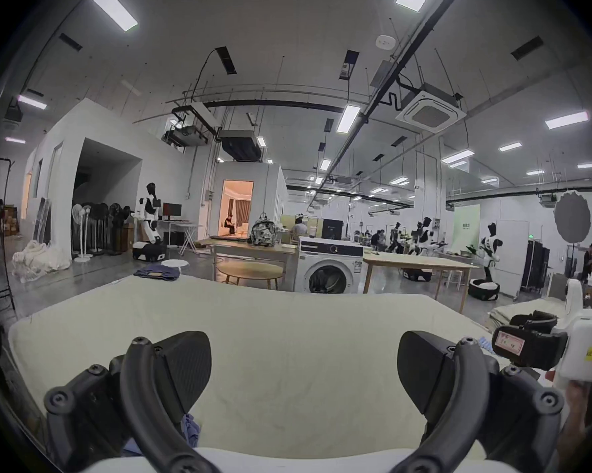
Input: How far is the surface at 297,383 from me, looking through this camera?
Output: Depth: 15.8 in.
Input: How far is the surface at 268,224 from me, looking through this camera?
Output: Depth: 74.3 in.
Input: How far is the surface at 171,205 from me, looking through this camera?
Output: Depth: 186.2 in.
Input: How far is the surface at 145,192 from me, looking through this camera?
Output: Depth: 155.4 in.
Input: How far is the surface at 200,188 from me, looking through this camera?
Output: Depth: 225.0 in.
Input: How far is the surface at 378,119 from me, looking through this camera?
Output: Depth: 226.0 in.
